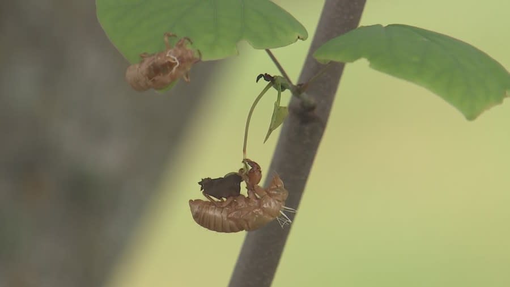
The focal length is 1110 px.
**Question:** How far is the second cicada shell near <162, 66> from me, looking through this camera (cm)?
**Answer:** About 31.4 cm.

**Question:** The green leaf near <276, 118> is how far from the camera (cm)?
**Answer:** About 31.8 cm.

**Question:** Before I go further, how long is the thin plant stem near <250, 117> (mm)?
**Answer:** About 23 mm.

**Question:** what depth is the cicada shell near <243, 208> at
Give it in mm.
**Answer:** About 318 mm.

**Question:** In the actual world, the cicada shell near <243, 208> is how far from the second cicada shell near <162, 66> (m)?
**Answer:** About 0.047 m.

